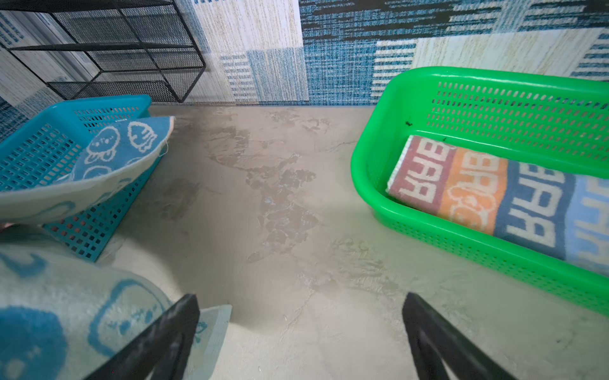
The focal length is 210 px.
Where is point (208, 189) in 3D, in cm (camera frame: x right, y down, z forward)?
(-16.9, 0.4, 39.3)

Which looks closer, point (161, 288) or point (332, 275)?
point (332, 275)

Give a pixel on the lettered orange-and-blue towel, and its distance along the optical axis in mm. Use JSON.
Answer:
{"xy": [494, 193], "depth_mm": 273}

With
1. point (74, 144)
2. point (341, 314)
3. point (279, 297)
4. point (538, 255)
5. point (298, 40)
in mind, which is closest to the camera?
point (538, 255)

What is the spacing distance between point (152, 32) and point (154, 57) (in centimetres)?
5.1

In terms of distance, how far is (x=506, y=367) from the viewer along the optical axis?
208 mm

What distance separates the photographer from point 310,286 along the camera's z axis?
27.6 cm

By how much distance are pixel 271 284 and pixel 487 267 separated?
0.852 feet

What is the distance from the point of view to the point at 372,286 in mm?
264

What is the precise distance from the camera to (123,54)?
0.521m

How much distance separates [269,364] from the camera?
9.32 inches

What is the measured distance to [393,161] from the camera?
35.7 centimetres

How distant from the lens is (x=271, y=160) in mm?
411

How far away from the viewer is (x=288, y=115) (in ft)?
1.578

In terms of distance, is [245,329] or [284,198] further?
[284,198]

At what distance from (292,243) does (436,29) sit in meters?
0.415

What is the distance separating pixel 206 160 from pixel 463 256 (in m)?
0.446

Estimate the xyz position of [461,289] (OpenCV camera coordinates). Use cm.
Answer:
(18.7, 11.2, 25.0)
